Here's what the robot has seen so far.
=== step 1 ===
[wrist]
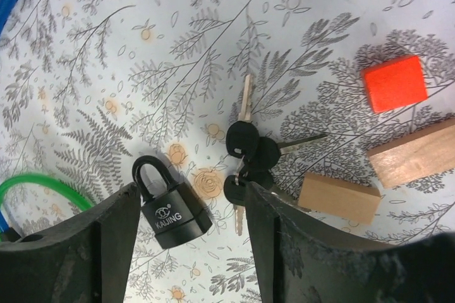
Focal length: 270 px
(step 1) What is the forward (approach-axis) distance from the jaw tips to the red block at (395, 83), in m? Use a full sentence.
The fingertips would come level with the red block at (395, 83) after a forward move of 0.044 meters.
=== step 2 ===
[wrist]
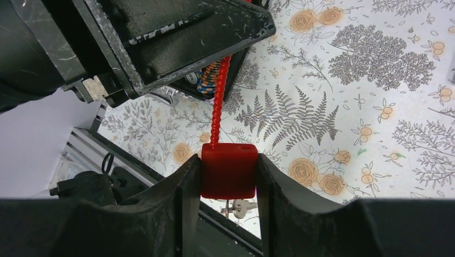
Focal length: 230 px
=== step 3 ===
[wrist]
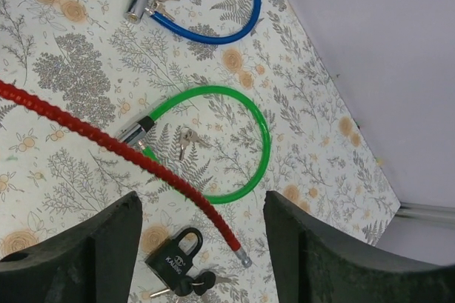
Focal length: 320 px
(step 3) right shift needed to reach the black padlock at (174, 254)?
no
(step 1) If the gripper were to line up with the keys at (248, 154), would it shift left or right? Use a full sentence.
To reach the keys at (248, 154), the hand has to go right.
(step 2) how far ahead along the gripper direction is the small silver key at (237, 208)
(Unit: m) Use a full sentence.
Projected onto the approach axis, the distance from the fingertips to the small silver key at (237, 208) comes to 0.055 meters.
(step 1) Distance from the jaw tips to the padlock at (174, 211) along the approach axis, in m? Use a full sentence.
The approach depth from the fingertips to the padlock at (174, 211) is about 0.036 meters.
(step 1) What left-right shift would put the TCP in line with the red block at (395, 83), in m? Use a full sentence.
The side offset from the fingertips to the red block at (395, 83) works out to 0.112 meters to the right.
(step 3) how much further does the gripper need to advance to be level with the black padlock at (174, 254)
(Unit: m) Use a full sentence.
Along the tool axis, the black padlock at (174, 254) sits beyond the tool tip by 0.101 meters.
